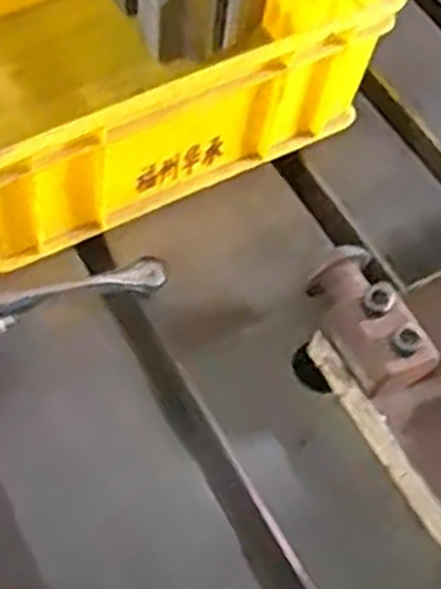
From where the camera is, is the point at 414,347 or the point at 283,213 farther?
the point at 283,213

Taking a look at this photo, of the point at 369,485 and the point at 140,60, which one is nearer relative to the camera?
the point at 369,485

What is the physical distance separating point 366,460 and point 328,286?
0.379 ft

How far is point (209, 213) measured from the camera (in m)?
0.657

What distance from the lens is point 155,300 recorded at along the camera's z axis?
600 mm

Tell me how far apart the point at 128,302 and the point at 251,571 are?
200 mm

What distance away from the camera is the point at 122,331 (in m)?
0.583

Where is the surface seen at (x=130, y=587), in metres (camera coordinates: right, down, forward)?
(-0.055, 0.178, 0.504)

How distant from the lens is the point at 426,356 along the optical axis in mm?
532

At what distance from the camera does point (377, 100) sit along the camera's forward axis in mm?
723

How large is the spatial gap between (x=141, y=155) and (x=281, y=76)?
0.112m

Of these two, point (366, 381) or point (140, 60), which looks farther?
point (140, 60)

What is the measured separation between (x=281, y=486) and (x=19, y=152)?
26.7 centimetres

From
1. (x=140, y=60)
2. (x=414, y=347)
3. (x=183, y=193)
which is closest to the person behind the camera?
(x=414, y=347)

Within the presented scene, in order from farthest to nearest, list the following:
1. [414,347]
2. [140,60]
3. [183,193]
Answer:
[140,60]
[183,193]
[414,347]

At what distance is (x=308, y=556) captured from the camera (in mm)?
514

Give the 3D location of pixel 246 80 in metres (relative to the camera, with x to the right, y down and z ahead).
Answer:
(0.017, -0.147, 0.590)

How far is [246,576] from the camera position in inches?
19.81

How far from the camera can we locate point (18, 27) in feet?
2.442

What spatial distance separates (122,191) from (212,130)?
80 mm

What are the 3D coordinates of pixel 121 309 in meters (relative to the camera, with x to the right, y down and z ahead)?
(-0.071, 0.011, 0.589)

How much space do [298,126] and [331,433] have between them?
0.810 ft

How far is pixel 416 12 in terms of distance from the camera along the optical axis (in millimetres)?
762
